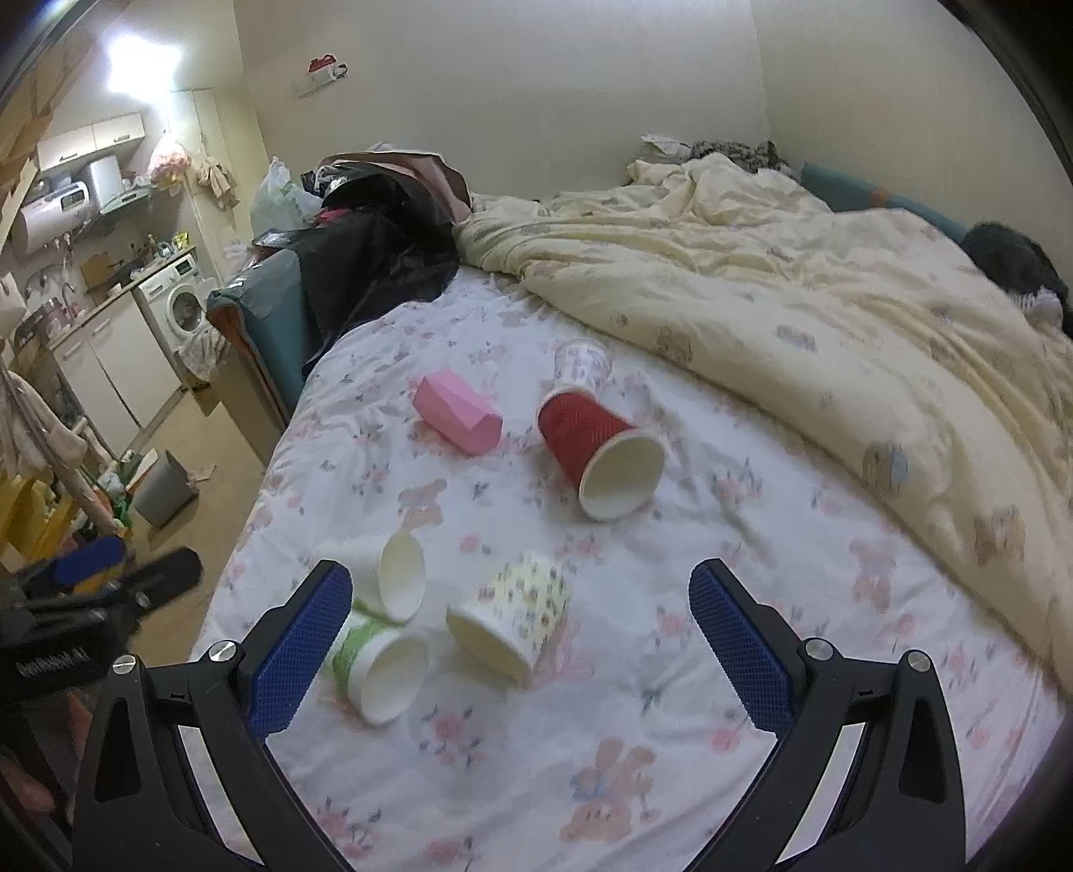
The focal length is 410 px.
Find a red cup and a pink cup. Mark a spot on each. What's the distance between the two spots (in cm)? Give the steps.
Red cup: pixel (594, 457), depth ≈ 32.2 cm
Pink cup: pixel (460, 413), depth ≈ 43.1 cm
Gap across the image ≈ 12.8 cm
Depth gap = 43.1 - 32.2 = 10.9 cm
Distance = √(gap across the image² + depth gap²) = √(12.8² + 10.9²) = 16.8 cm
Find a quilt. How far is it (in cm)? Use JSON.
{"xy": [805, 302], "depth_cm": 44.7}
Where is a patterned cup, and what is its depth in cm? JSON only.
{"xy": [512, 620], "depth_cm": 24.0}
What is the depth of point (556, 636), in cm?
28.0
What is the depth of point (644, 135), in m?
1.171
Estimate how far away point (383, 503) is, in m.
0.410
